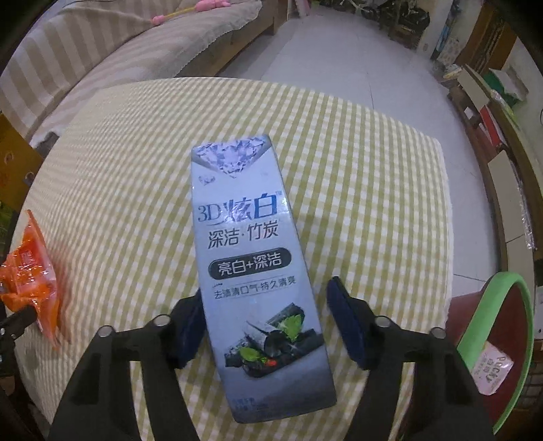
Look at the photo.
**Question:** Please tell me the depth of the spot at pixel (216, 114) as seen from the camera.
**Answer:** ~138 millimetres

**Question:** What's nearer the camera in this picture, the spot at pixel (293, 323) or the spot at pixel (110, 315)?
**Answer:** the spot at pixel (293, 323)

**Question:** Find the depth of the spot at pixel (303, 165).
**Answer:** ~123 millimetres

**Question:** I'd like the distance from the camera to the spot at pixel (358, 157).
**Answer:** ~127 millimetres

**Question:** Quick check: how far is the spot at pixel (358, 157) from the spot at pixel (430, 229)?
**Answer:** ~71 millimetres

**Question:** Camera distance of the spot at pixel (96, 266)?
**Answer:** ~98 millimetres

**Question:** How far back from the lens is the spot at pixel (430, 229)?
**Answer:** ~111 millimetres

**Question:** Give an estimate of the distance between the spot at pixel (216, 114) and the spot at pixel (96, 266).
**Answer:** ~138 millimetres

